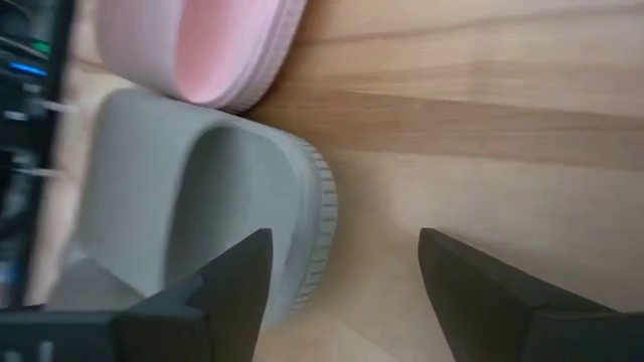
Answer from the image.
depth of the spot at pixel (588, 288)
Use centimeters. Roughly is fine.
The spot at pixel (588, 288) sits about 8 centimeters away.

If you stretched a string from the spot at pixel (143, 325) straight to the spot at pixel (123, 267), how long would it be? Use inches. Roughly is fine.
Around 6 inches, point to point.

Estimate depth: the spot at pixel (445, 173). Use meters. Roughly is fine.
It's roughly 0.11 meters from the lens.

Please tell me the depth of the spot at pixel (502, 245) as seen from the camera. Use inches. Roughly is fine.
About 4 inches from the camera.

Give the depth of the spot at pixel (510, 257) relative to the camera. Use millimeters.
That's 96 millimeters.

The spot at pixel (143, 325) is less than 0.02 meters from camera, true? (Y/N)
N

